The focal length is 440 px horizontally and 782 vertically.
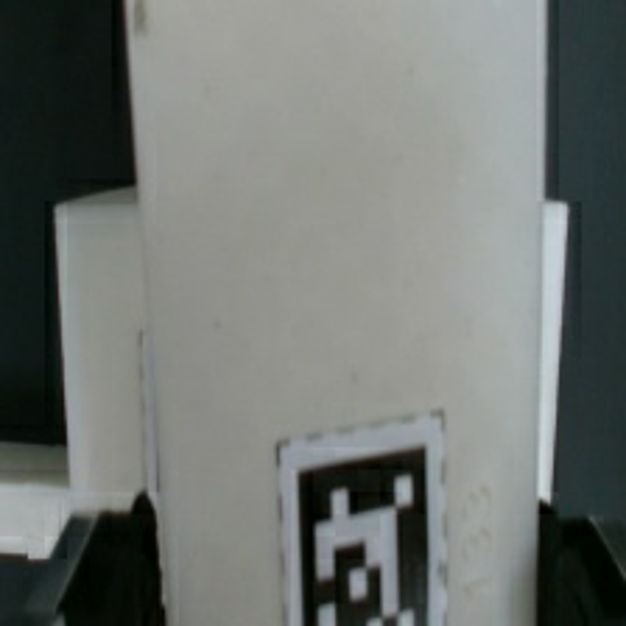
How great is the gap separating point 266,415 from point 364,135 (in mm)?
29

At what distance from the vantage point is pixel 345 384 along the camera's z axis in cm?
7.1

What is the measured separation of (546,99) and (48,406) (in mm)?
286

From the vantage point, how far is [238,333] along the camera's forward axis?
6.9 cm

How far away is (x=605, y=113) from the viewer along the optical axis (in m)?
0.247

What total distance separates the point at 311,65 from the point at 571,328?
245 mm

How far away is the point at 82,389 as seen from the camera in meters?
0.151

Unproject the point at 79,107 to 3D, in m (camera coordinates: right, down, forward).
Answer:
(-0.120, -0.057, 0.224)

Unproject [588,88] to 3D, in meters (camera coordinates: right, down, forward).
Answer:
(0.150, -0.069, 0.245)

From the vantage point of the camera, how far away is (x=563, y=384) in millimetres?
262

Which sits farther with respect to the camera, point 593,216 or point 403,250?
point 593,216

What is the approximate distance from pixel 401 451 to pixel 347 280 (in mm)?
18

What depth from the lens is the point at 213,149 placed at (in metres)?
0.066

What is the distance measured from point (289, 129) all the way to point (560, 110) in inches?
9.06

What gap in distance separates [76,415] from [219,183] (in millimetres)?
114

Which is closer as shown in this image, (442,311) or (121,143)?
(442,311)

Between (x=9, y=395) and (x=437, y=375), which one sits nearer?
(x=437, y=375)

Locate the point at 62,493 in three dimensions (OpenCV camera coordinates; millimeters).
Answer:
(-126, 51, 219)

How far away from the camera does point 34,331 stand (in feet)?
0.763

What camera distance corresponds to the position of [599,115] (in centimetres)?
24.7

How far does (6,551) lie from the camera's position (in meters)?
0.219
